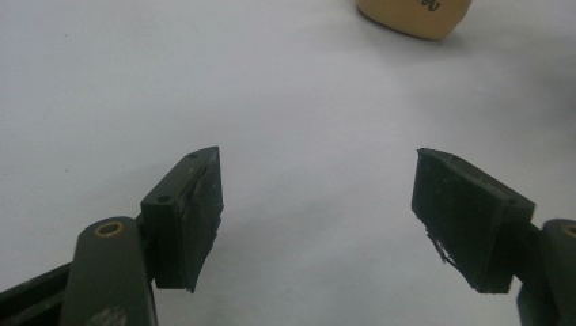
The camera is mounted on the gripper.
The camera sees point (106, 213) at a depth of 11.2 centimetres.
The camera sees point (190, 223) at a depth of 7.0 centimetres.
The camera sees point (74, 40) at a depth of 15.9 centimetres.
